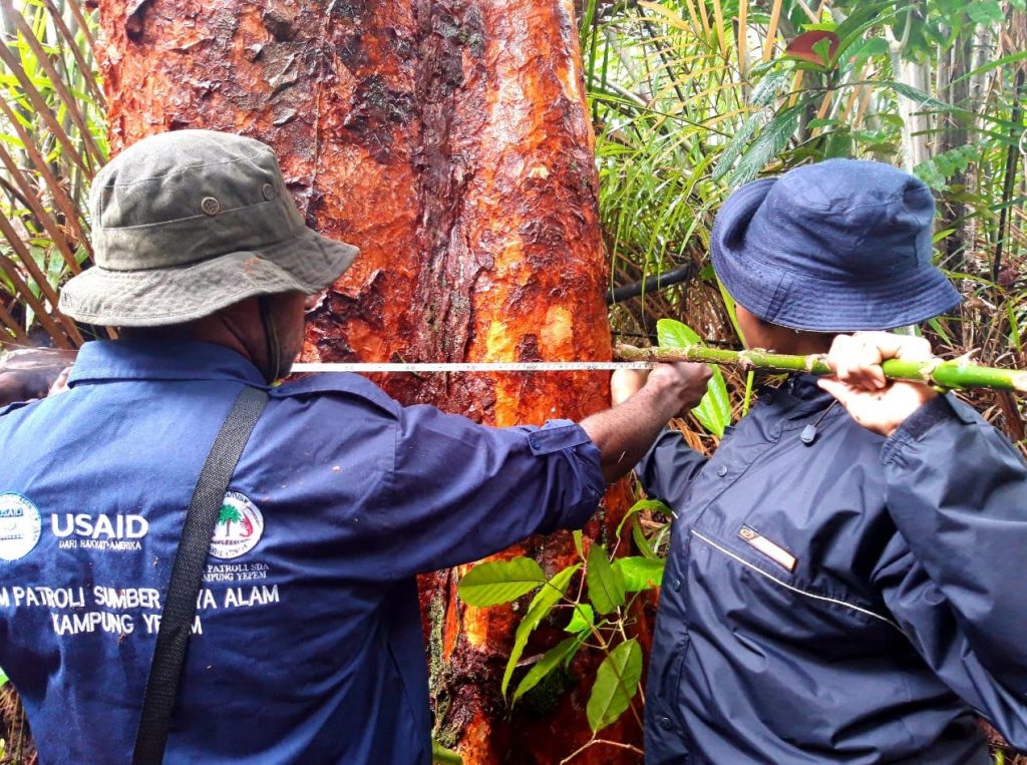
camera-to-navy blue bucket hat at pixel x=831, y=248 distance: 116 centimeters
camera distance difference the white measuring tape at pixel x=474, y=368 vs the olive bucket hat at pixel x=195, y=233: 30 centimeters
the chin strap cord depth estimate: 119 centimeters
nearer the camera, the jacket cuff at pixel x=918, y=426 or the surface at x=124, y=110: The jacket cuff at pixel x=918, y=426
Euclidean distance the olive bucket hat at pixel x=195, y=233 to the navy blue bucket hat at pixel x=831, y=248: 74 centimeters
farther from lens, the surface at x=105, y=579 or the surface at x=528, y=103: The surface at x=528, y=103
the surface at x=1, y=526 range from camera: 107 centimeters
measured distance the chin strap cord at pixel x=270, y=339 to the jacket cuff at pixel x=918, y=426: 73 centimeters
